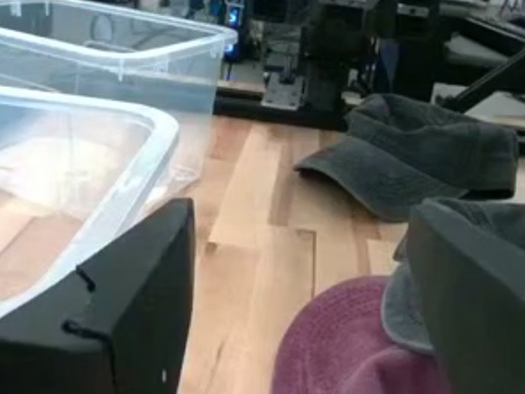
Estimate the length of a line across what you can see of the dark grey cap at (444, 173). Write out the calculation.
True size ≈ 18.0 cm
Opposite edges: (340, 140), (511, 194)
Size in the image = √((511 - 340)² + (194 - 140)²) = 179 px
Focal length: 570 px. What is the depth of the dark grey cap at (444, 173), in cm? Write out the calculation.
Depth = focal length · true size / size in the image = 570 · 18.0 / 179 = 57.3 cm
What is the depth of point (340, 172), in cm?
58.1
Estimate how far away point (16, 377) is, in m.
0.04
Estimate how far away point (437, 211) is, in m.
0.10
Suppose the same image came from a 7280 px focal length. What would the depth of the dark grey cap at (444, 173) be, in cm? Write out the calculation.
Depth = focal length · true size / size in the image = 7280 · 18.0 / 179 = 732.1 cm
